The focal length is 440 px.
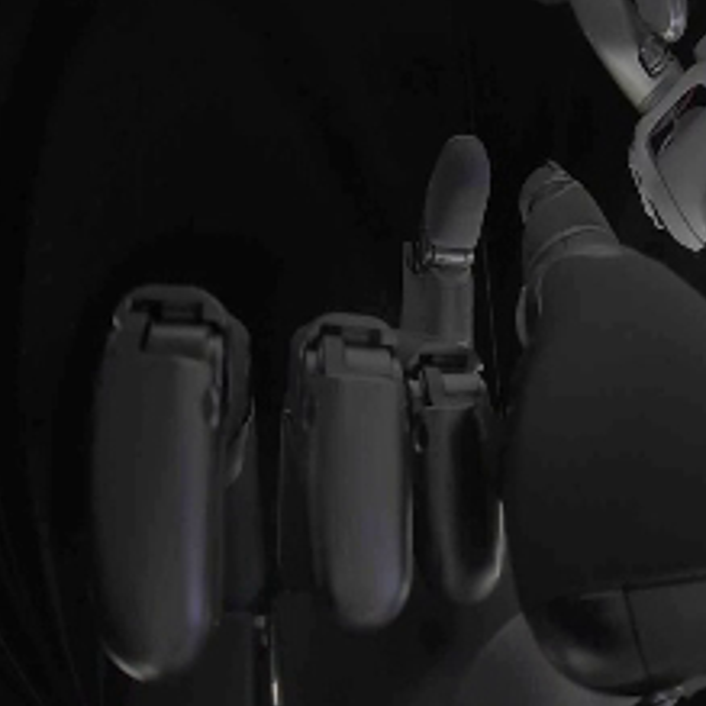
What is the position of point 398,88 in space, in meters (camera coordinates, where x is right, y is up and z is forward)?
(0.044, 0.250, 0.475)

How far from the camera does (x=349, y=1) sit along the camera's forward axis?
1.343 feet

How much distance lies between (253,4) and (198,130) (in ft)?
0.34

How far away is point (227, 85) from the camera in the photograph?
354 mm

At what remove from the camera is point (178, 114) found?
338mm

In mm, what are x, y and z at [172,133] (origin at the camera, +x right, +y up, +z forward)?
(-160, 139, 341)

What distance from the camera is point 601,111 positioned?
741 millimetres

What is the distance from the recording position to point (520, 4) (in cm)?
61.4

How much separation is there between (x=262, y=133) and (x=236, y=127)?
2.6cm

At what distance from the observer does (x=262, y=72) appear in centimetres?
37.0

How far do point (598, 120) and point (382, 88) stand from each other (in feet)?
1.92

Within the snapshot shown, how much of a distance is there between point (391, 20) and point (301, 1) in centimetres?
12.9

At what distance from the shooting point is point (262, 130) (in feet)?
1.26

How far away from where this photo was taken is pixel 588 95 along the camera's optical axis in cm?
74.0

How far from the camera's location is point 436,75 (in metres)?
0.51

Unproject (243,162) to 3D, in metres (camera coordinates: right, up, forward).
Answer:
(-0.105, 0.134, 0.382)
